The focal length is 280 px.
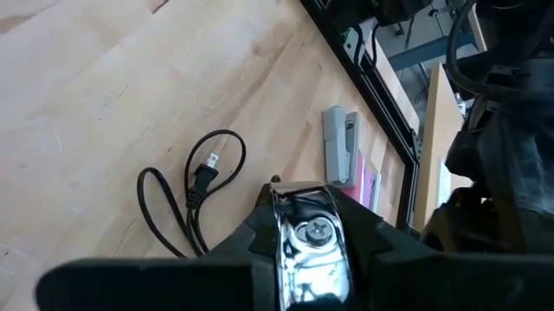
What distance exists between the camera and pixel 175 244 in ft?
0.789

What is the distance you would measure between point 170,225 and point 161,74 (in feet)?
0.448

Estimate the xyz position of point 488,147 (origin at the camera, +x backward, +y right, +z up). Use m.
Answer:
(-0.120, 0.092, 0.003)

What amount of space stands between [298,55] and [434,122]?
1.650 ft

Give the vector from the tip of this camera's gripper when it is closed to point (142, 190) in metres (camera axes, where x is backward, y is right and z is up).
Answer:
(-0.119, -0.121, -0.011)

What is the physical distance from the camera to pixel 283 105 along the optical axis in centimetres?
36.8

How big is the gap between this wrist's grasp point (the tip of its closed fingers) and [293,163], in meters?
0.256

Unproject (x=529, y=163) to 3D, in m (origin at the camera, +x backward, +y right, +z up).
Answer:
(-0.103, 0.093, -0.003)

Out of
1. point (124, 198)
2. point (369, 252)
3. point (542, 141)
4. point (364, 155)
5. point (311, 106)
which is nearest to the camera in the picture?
point (369, 252)

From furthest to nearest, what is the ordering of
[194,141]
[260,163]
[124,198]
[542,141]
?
[260,163]
[194,141]
[124,198]
[542,141]

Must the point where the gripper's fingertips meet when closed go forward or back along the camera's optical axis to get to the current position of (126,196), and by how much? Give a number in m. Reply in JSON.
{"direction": "forward", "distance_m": 0.111}

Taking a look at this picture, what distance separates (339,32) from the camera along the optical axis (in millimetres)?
463

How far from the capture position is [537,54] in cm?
15.2

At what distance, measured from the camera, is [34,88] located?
7.50 inches

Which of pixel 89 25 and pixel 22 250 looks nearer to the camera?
pixel 22 250

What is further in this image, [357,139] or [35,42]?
[357,139]

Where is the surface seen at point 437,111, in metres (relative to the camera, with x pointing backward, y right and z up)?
(-0.766, 0.443, 0.118)

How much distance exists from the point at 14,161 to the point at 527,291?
0.246 metres

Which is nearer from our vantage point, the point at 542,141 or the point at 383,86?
the point at 542,141

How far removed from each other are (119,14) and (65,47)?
5.6 cm

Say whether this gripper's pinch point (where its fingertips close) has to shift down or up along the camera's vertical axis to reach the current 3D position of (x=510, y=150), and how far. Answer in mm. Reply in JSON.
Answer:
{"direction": "up", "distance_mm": 20}

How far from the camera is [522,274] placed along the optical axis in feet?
0.114

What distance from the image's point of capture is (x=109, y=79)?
22.4 centimetres

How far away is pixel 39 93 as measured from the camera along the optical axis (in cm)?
19.2

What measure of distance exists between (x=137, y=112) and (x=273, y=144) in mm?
160

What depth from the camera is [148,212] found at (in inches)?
9.00

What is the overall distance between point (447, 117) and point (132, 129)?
86.6cm
